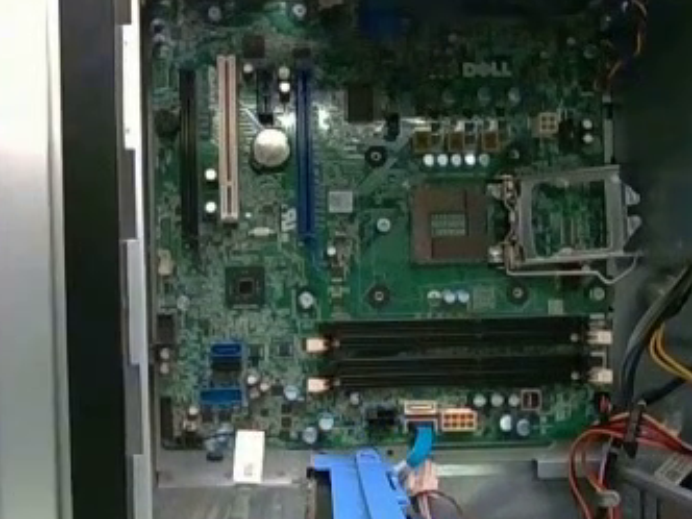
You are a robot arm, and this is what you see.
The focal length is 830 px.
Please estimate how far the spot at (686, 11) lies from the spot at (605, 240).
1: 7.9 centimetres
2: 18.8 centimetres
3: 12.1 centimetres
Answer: 3
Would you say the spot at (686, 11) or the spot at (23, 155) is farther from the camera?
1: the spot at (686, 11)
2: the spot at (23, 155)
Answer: 2
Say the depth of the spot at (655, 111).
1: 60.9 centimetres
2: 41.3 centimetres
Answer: 2
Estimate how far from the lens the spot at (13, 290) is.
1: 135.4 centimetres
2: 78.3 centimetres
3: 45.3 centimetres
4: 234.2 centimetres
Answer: 3
